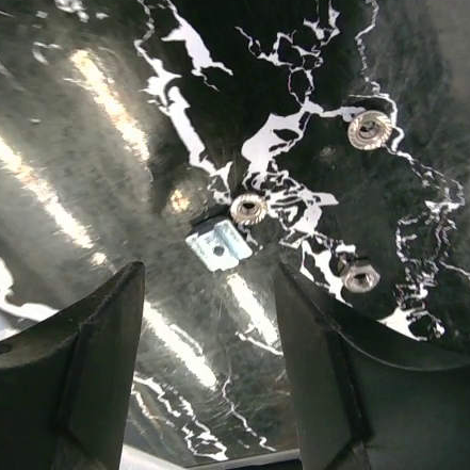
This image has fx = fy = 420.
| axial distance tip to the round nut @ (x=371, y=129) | 0.03 m. |
